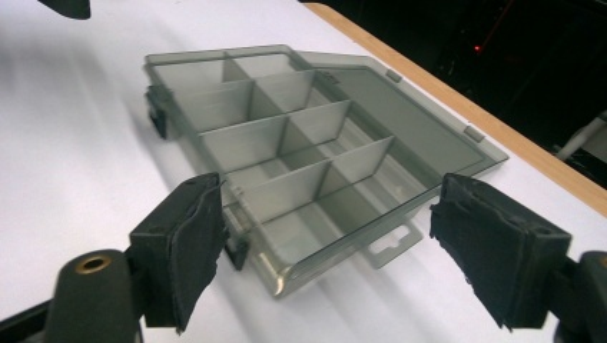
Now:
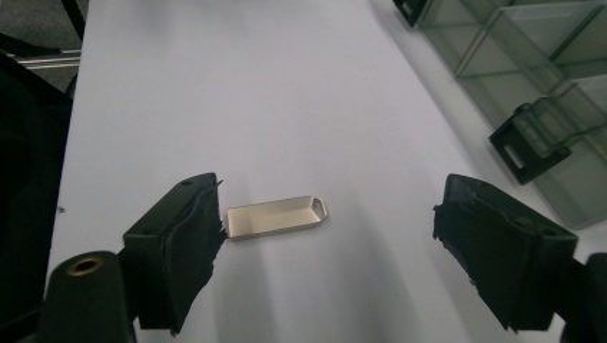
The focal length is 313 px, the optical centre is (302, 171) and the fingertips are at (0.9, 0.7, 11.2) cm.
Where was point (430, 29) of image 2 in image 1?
[178, 140]
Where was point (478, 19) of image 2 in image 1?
[192, 139]
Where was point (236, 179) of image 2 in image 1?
out of view
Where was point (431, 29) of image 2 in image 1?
[179, 140]
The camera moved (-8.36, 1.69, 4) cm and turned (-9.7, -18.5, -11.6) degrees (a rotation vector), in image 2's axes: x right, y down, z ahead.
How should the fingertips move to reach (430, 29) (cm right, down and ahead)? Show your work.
In image 1: (178, 140)
Lens distortion: small
Without the rotation = (178, 140) rotated by (9.7, 18.5, 11.6) degrees = (296, 75)
Disparity in x = 296 − 430 = -134 px
Pixels from centre = 296 − 302 = -6 px
Depth = (focal length × move right − pixels from centre × move ahead) ÷ disparity = (313 × (-8.36) − (-6) × 4) ÷ (-134) = (-2616.68 − (-24)) ÷ (-134) = -2592.68 ÷ (-134) = 19.3 cm
Right of the camera = (x − centre x) × depth ÷ focal length = (430 − 302) × 19.3 ÷ 313 = 7.9 cm
Down from the camera = (y − centre y) × depth ÷ focal length = (29 − 171) × 19.3 ÷ 313 = -8.8 cm
From the fingertips = (right, down, depth) − fingertips = (7.9, -8.8, 19.3) − (0.9, 0.7, 11.2) = (7.0, -9.5, 8.1) cm
Between the fingers? no
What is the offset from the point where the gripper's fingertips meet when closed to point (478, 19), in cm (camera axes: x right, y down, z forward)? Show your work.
In image 1: (192, 139)
Lens distortion: small
Without the rotation = (192, 139) rotated by (9.7, 18.5, 11.6) degrees = (309, 76)
Disparity in x = 309 − 478 = -169 px
Pixels from centre = 309 − 302 = 7 px
Depth = (focal length × move right − pixels from centre × move ahead) ÷ disparity = (313 × (-8.36) − 7 × 4) ÷ (-169) = (-2616.68 − 28) ÷ (-169) = -2644.68 ÷ (-169) = 15.6 cm
Right of the camera ≈ 8.8 cm
Down from the camera ≈ -7.8 cm
From the fingertips = (right, down, depth) − fingertips = (8.8, -7.8, 15.6) − (0.9, 0.7, 11.2) = (7.9, -8.5, 4.4) cm
Between the fingers? no
